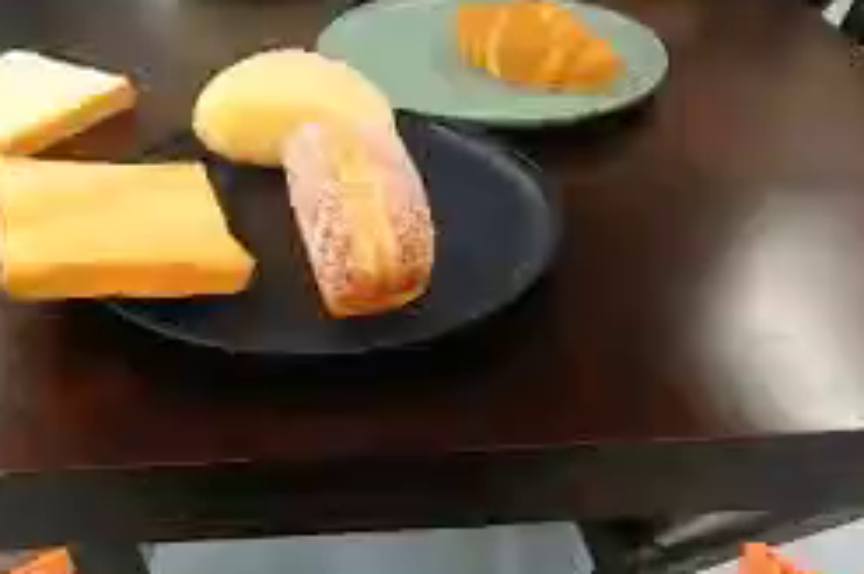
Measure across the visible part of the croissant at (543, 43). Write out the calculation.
Physical span ≈ 10.4 cm
Endpoints: (459, 43), (606, 43)
Span in the image = 606 − 459 = 147 px
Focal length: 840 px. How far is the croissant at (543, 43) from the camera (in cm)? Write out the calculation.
Distance = focal length × physical span ÷ span in the image = 840 × 10.4 ÷ 147 = 59.4 cm
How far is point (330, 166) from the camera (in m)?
0.389
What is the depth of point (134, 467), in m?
0.322
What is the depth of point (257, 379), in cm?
35.9
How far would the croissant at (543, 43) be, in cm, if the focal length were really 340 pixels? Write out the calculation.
Distance = focal length × physical span ÷ span in the image = 340 × 10.4 ÷ 147 = 24.1 cm
